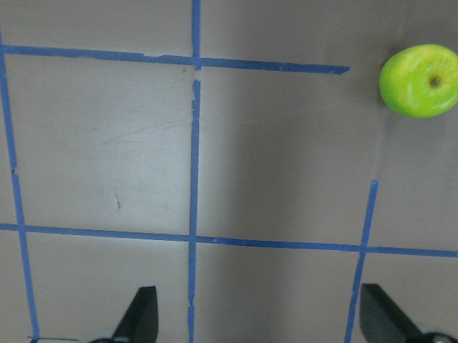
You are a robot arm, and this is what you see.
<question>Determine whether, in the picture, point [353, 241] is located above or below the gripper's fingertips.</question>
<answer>Above.</answer>
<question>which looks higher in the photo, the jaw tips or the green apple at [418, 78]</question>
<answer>The green apple at [418, 78].</answer>
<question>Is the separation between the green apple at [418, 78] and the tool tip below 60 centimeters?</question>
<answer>Yes.</answer>
